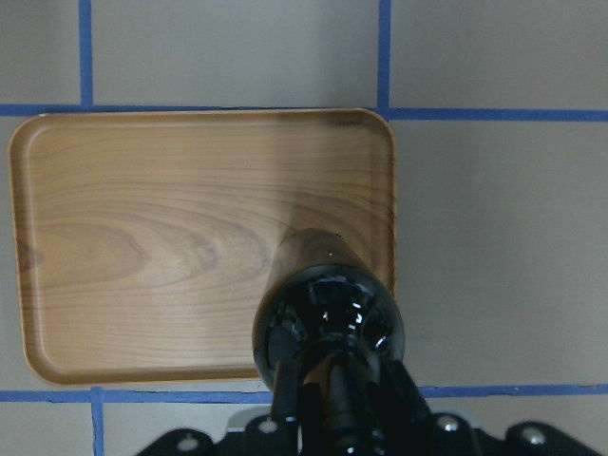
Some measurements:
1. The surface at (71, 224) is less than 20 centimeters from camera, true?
No
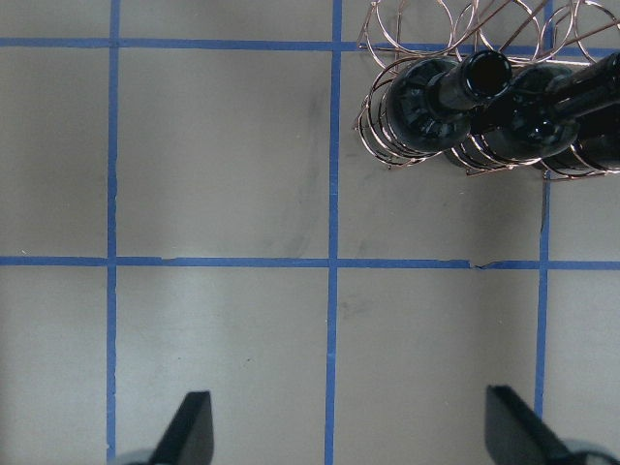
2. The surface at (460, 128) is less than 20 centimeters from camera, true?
No
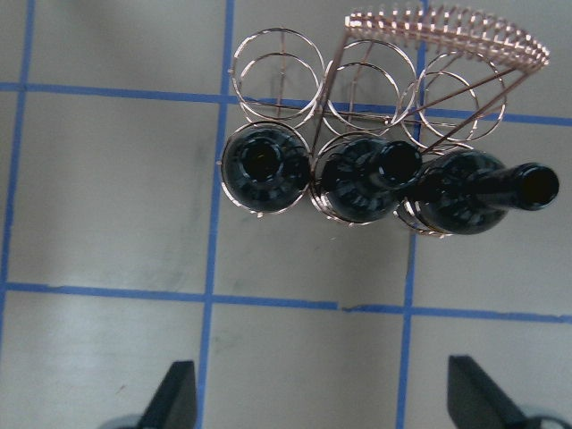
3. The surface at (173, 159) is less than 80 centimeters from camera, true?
Yes
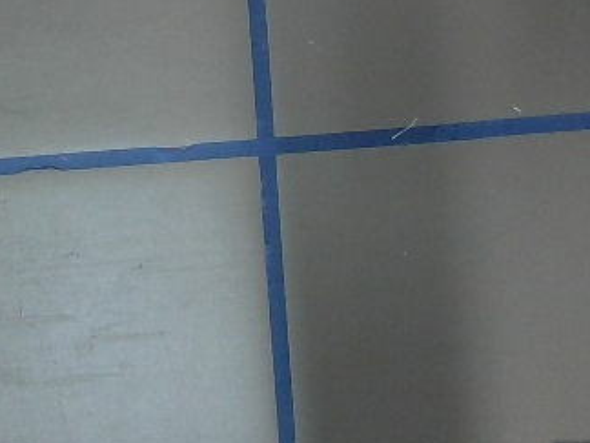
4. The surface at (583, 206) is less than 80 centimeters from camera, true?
Yes
